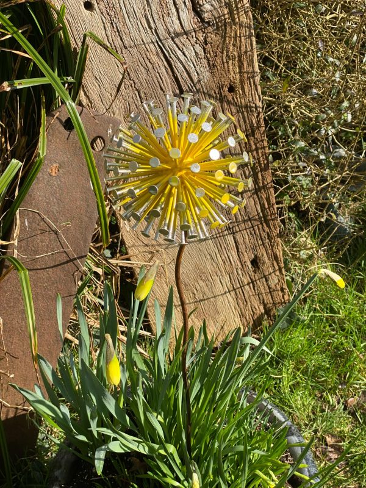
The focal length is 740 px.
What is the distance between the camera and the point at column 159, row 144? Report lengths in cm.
about 73.9 cm
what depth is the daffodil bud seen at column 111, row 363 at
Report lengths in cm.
about 74.1 cm
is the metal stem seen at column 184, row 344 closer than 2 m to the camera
yes
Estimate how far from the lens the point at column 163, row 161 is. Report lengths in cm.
about 72.8 cm
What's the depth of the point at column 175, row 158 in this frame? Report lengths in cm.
about 71.8 cm
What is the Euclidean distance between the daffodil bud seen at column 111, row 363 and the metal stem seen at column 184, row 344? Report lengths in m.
about 0.087 m
